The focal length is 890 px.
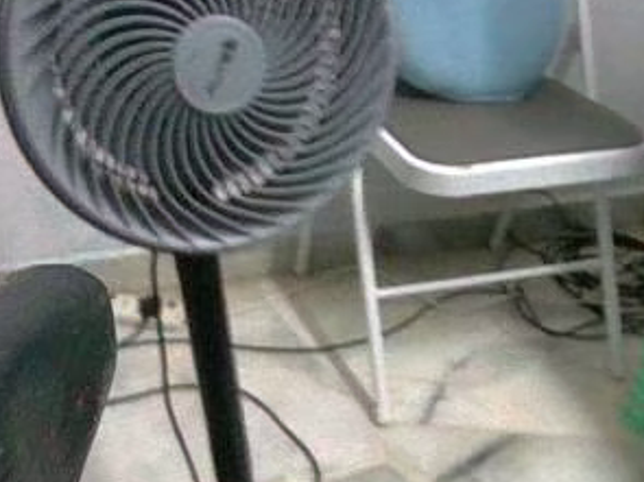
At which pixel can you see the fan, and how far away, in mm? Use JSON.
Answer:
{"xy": [195, 46], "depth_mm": 542}

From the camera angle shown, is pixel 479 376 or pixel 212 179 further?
pixel 479 376

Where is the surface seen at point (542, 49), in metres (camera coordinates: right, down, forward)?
(0.315, -0.273, 1.273)

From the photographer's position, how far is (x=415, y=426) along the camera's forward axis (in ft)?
3.926

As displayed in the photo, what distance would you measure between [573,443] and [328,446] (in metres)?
0.332

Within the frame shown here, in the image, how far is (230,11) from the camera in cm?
55.2

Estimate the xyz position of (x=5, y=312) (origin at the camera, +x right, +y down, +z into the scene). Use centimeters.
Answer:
(-2.8, 0.7, 8.0)

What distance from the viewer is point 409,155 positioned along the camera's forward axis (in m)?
1.077

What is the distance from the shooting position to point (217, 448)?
0.832 metres

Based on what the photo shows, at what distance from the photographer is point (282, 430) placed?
1.171 m

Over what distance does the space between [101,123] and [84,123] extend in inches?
0.41

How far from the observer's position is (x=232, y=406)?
812 mm

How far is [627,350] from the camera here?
4.435ft

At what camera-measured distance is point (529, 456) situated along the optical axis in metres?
1.159

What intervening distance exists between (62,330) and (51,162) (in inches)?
18.60

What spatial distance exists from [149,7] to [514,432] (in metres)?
0.855
